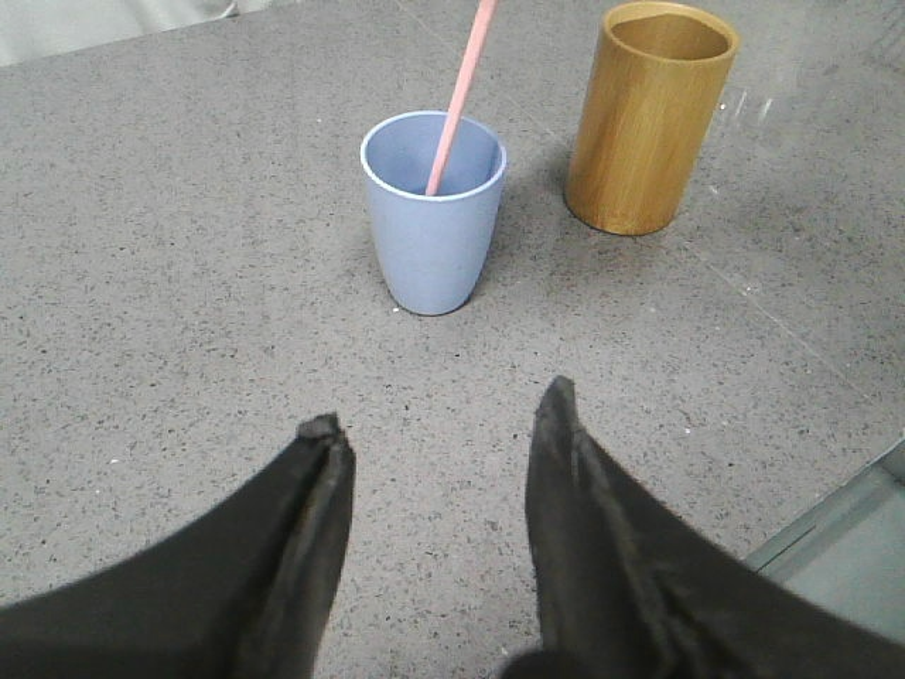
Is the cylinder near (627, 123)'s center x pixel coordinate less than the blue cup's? no
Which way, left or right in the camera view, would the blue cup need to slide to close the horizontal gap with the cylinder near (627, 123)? right
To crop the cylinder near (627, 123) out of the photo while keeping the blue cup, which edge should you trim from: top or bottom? top
